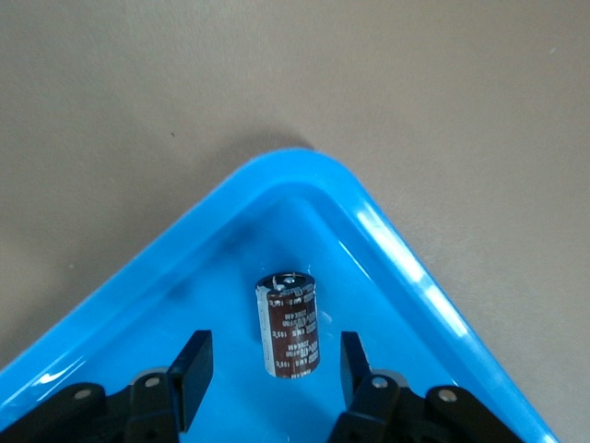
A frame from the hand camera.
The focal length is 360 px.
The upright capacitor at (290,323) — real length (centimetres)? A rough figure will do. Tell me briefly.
The longest measurement of the upright capacitor at (290,323) is around 5 centimetres.
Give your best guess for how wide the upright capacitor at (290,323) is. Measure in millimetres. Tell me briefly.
To fit around the upright capacitor at (290,323), the fingers should spread 28 millimetres.
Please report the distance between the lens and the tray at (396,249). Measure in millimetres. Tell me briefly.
Seen from the camera, the tray at (396,249) lies at a depth of 163 millimetres.
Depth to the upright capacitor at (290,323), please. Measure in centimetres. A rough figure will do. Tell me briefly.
In camera coordinates, the upright capacitor at (290,323) has a depth of 17 centimetres.
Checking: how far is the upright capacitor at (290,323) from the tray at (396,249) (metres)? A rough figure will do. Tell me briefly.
The distance of the upright capacitor at (290,323) from the tray at (396,249) is about 0.06 metres.
